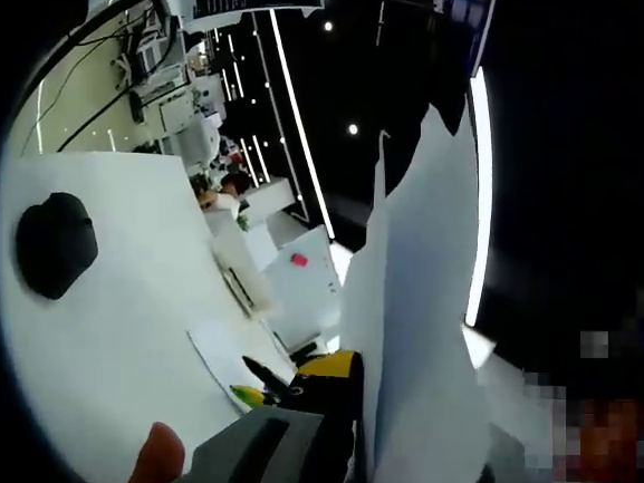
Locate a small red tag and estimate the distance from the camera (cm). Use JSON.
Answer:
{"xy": [298, 260], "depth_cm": 148.9}

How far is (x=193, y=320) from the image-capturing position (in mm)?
339

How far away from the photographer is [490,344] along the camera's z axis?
7.577 ft

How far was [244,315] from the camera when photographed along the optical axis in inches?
34.54

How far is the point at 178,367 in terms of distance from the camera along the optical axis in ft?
0.667

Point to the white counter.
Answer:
(112, 309)

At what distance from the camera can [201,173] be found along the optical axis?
307.2cm

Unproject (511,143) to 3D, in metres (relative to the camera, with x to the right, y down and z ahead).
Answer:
(1.619, -0.885, 1.432)

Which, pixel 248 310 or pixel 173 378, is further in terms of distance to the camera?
pixel 248 310

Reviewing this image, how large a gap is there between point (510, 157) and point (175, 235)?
2.363 m

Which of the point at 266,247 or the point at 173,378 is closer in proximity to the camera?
the point at 173,378

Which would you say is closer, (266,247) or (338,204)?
(266,247)

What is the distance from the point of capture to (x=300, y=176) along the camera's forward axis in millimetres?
5322

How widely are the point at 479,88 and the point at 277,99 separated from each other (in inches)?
183.17

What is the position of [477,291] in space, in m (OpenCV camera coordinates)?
(1.678, 0.557, 2.137)

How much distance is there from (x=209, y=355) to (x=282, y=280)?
118.3 centimetres

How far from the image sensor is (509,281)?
6.602 ft

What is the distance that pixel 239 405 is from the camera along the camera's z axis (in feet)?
0.939

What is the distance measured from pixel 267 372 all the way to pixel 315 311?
1386 mm
